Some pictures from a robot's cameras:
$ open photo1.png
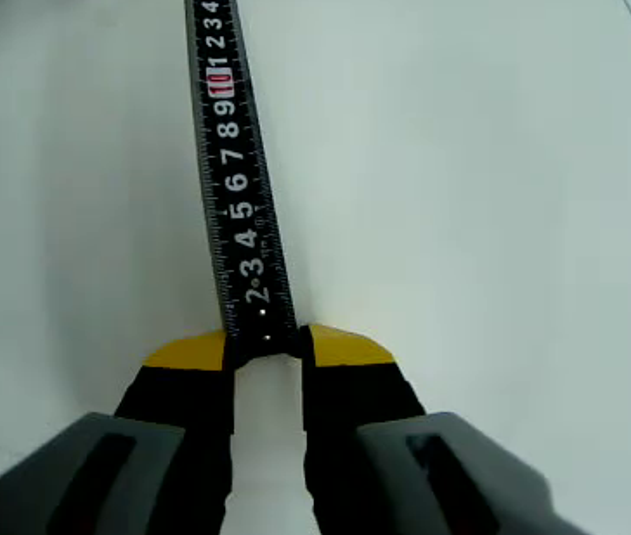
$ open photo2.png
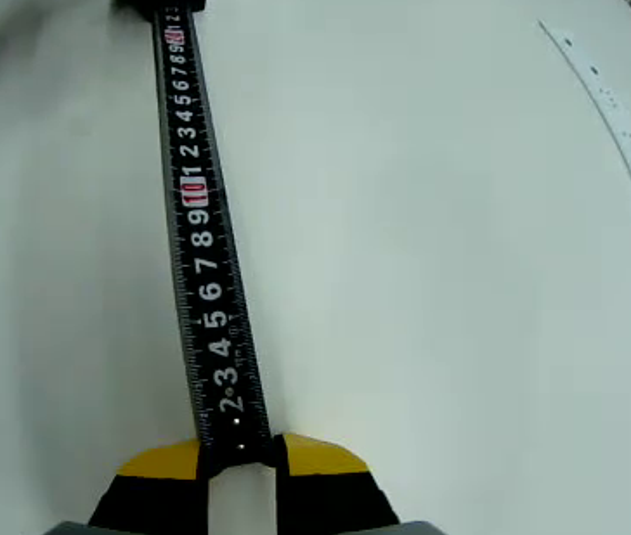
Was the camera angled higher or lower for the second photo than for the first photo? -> Higher.
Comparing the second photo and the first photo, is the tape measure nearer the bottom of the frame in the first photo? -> No.
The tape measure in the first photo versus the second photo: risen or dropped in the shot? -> Risen.
